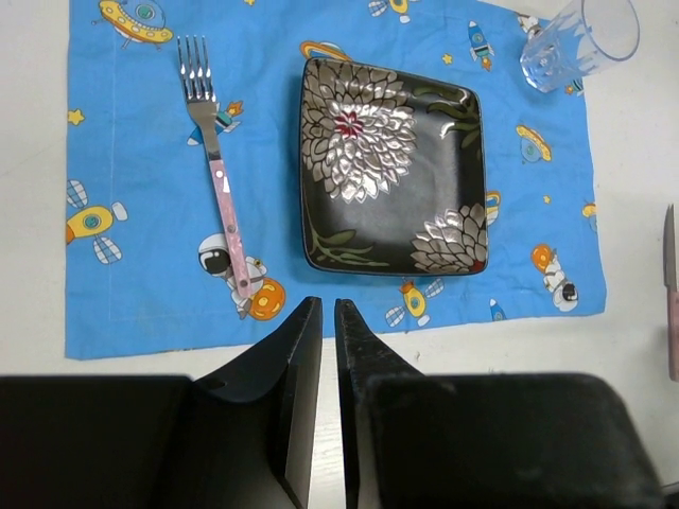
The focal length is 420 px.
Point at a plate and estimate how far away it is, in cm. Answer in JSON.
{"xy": [393, 140], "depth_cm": 40.1}
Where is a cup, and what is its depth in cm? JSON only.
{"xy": [592, 36], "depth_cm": 43.8}
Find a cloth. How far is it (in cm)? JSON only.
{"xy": [146, 292], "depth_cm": 31.8}
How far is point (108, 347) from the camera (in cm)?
30.5
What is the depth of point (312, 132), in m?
0.362
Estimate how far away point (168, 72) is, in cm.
33.9
